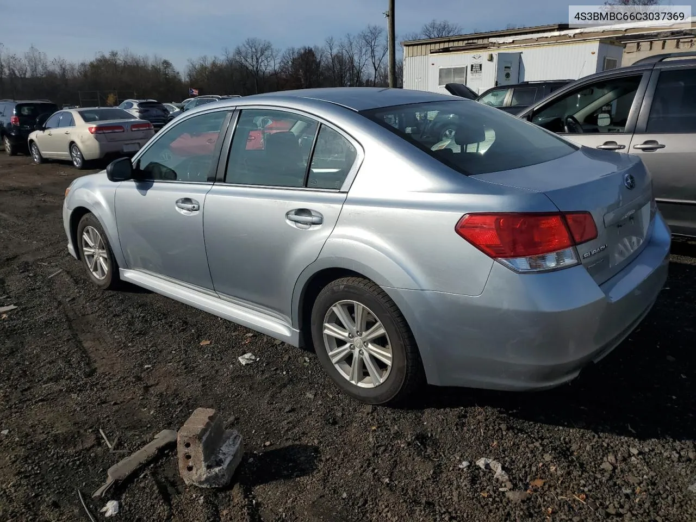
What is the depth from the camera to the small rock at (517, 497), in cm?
234.6
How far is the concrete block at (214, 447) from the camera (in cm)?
246.9
